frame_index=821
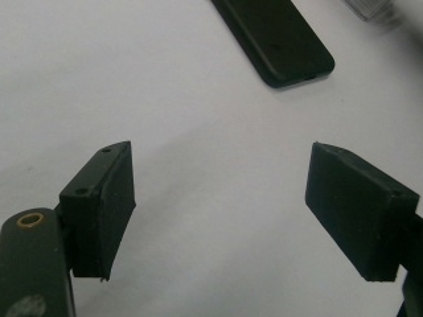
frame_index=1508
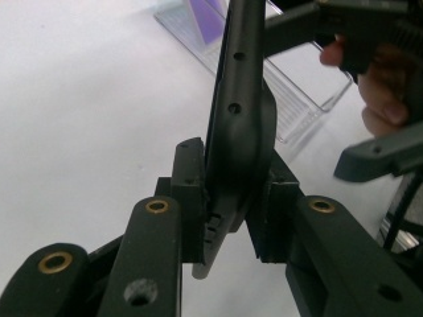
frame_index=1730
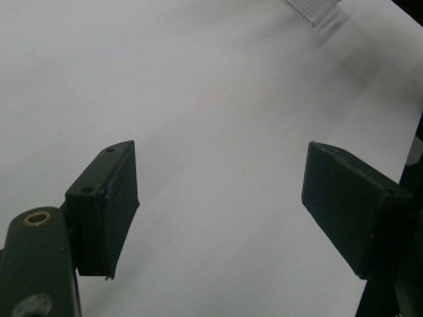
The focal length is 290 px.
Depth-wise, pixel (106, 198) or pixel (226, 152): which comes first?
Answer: pixel (106, 198)
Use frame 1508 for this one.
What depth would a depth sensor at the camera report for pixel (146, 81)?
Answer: 33.3 centimetres
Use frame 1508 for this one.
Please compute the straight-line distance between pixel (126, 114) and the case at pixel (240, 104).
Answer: 24.7 centimetres
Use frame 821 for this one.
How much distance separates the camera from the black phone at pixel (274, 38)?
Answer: 22.7 centimetres
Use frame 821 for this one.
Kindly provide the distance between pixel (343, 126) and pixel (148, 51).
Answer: 15.8 centimetres
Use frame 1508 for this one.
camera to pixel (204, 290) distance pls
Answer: 25.5 centimetres
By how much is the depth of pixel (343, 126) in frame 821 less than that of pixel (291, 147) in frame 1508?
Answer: 14.7 centimetres
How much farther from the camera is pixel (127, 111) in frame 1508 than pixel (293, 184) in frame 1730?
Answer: 8.6 centimetres
